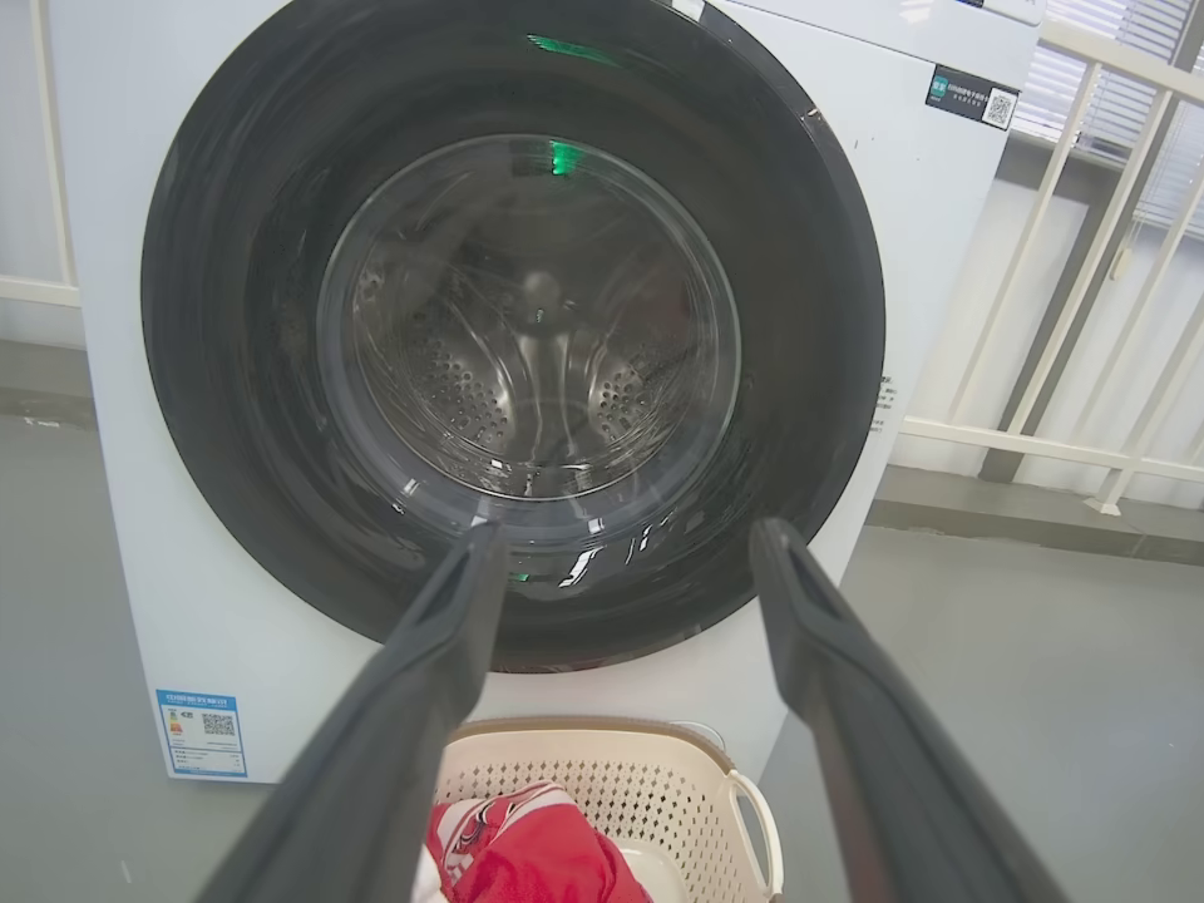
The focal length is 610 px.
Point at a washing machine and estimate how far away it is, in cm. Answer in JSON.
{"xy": [518, 248], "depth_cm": 45.2}
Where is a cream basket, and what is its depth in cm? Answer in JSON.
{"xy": [652, 781], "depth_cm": 62.2}
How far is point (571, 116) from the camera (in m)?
0.371
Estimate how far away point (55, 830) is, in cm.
53.9
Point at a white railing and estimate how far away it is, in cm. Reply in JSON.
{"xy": [1131, 455], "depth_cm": 170.6}
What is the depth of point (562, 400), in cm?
52.0
